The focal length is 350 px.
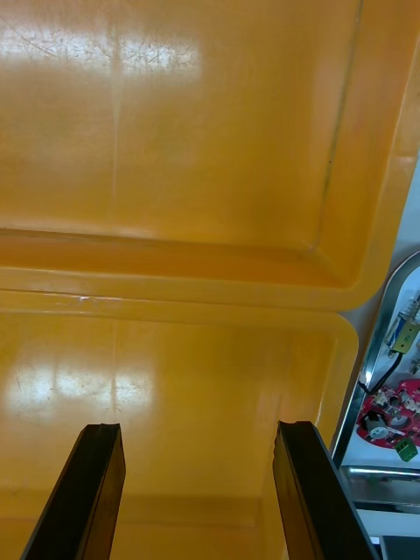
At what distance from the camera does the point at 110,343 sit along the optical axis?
0.286m

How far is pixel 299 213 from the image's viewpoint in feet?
0.836

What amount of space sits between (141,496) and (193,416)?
0.117m

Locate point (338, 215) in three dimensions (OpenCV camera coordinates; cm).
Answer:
(9.3, -3.8, 23.3)

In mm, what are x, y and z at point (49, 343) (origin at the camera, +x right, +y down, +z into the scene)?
(-127, 60, 285)

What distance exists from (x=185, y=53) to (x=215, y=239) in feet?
0.408

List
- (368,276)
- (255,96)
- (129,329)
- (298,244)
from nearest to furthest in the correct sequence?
1. (368,276)
2. (255,96)
3. (298,244)
4. (129,329)

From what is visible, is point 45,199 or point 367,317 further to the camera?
point 367,317

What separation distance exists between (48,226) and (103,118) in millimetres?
87

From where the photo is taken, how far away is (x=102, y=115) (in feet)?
0.753

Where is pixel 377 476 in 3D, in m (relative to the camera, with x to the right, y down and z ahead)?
(0.174, 0.203, 0.336)

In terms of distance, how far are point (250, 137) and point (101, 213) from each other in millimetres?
119

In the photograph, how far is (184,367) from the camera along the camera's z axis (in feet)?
0.971

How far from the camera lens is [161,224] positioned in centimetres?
25.5

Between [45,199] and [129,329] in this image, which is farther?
[129,329]

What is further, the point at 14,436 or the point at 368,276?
the point at 14,436

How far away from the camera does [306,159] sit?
24.2 cm

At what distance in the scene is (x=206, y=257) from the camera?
0.239m

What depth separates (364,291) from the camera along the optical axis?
0.205m

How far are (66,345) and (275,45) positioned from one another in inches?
10.60

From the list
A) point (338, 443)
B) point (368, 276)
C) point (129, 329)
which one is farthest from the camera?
point (338, 443)

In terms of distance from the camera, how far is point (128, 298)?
20.4cm

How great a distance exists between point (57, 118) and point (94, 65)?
0.043 metres
